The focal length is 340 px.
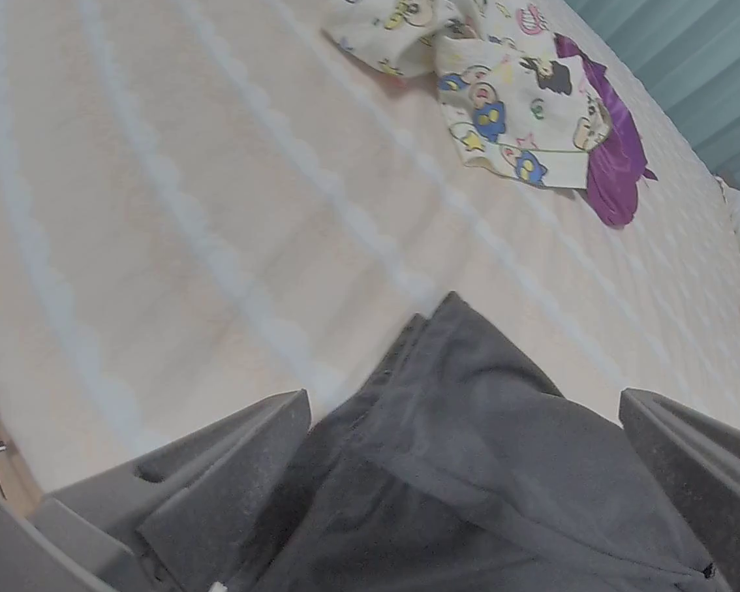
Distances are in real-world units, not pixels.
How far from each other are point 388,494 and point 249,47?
300mm

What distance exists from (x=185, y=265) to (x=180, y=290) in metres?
0.013

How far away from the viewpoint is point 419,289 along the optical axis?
0.207 m

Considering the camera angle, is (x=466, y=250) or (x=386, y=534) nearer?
(x=386, y=534)

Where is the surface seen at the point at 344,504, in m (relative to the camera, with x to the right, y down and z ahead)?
(-0.015, 0.091, 0.143)

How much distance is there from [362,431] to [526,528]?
0.113m

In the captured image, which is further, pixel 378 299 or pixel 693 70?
pixel 693 70

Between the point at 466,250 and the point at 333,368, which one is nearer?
the point at 333,368

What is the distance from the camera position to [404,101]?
255mm

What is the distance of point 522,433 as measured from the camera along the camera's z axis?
0.184m

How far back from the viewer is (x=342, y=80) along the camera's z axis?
0.239 metres

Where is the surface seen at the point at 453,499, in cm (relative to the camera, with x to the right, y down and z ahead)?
(3.7, 10.6, 16.1)

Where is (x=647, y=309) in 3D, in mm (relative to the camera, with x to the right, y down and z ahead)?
(294, 27, 289)

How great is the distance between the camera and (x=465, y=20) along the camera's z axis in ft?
0.712

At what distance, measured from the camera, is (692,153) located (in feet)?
2.246

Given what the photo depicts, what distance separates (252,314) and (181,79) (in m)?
0.163

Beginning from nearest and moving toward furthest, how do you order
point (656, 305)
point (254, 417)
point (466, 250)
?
1. point (254, 417)
2. point (466, 250)
3. point (656, 305)

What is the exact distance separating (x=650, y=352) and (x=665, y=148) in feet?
2.105

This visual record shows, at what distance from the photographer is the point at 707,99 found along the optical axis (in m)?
0.760

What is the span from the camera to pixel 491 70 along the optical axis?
23.6 cm

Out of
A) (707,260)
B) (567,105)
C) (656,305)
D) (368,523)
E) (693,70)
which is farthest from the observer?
(693,70)

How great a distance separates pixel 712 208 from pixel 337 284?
96.3cm

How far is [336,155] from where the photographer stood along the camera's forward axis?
8.47 inches
